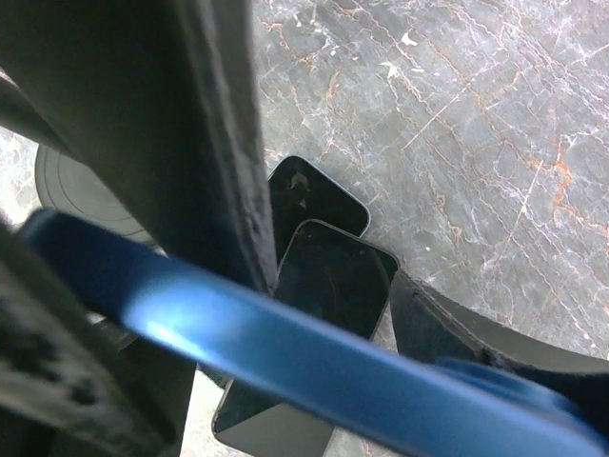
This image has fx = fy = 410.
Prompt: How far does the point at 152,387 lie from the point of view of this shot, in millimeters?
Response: The camera is 67 millimeters from the point at 152,387.

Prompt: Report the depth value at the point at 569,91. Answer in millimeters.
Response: 277 millimeters.

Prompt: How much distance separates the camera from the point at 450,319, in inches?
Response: Looks like 3.8 inches.

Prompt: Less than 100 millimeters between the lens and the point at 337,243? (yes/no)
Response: no

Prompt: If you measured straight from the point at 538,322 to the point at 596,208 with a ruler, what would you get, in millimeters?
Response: roughly 85 millimeters

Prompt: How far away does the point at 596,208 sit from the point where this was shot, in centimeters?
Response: Somewhere near 26.9 centimeters.

